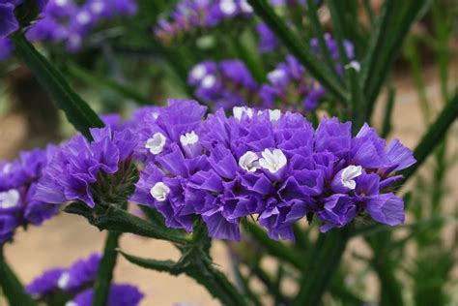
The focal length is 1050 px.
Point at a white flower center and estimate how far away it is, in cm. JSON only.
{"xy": [272, 160], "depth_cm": 24.2}
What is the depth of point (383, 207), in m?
0.243
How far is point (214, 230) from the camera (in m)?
0.247
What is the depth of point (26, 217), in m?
0.310
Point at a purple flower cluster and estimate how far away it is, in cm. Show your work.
Position in the image: (265, 169)
Edges: (145, 162), (398, 177)
Apparent size = sqrt((398 - 145)^2 + (177 - 162)^2) = 253 px
Actual size ≈ 5.9 cm
Distance from the camera = focal length * actual size / apparent size = 1050 * 5.9 / 253 = 24.5 cm
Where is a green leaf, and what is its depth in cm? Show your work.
Position in the image: (126, 223)
Edges: (66, 207), (187, 239)
Apparent size = sqrt((187 - 66)^2 + (239 - 207)^2) = 125 px
Actual size ≈ 3.2 cm
Distance from the camera = focal length * actual size / apparent size = 1050 * 3.2 / 125 = 26.9 cm
